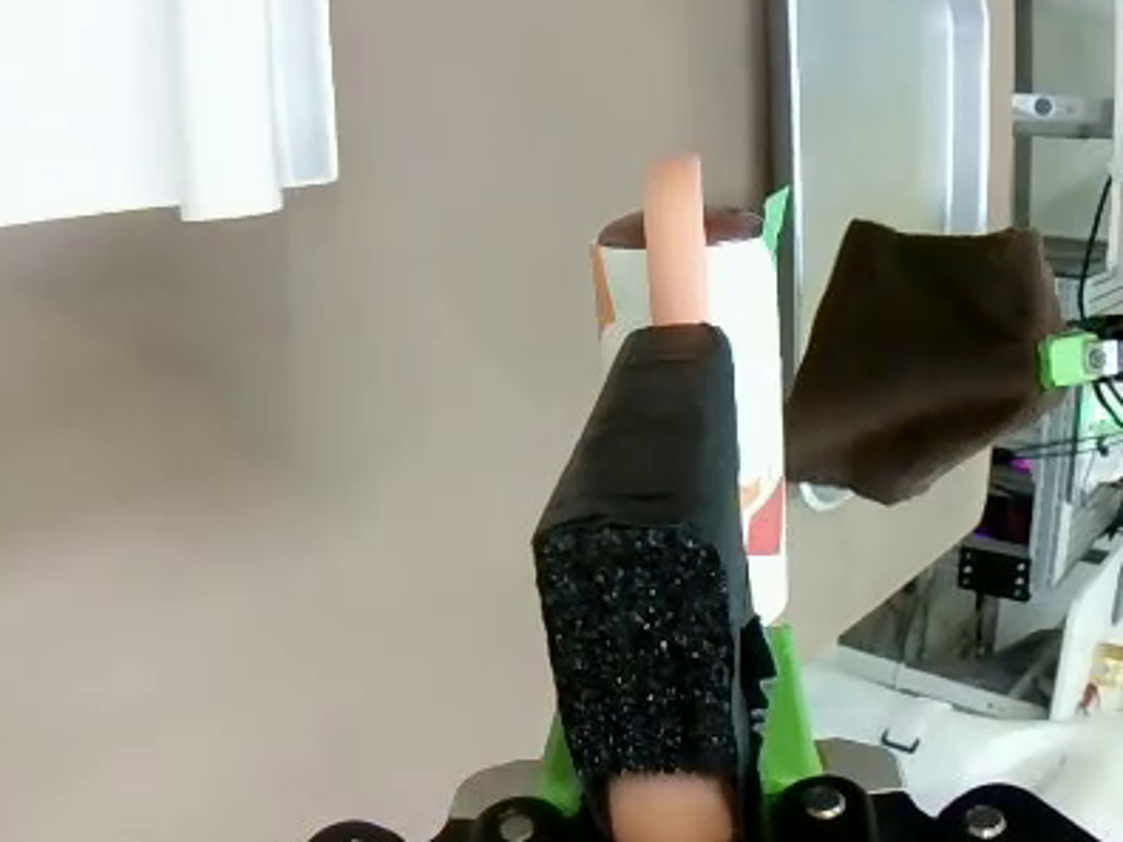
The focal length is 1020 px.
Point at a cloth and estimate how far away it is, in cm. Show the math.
Location: (917, 372)
Edges: (898, 500), (949, 236)
Apparent size = √((949 − 898)² + (500 − 236)²) = 269 px
True size ≈ 12.5 cm
Depth = focal length × true size / apparent size = 1020 × 12.5 / 269 = 47.4 cm
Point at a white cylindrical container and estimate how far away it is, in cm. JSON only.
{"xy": [741, 270], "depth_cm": 18.6}
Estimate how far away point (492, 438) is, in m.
0.440
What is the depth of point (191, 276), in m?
0.318
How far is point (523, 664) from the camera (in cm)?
48.1
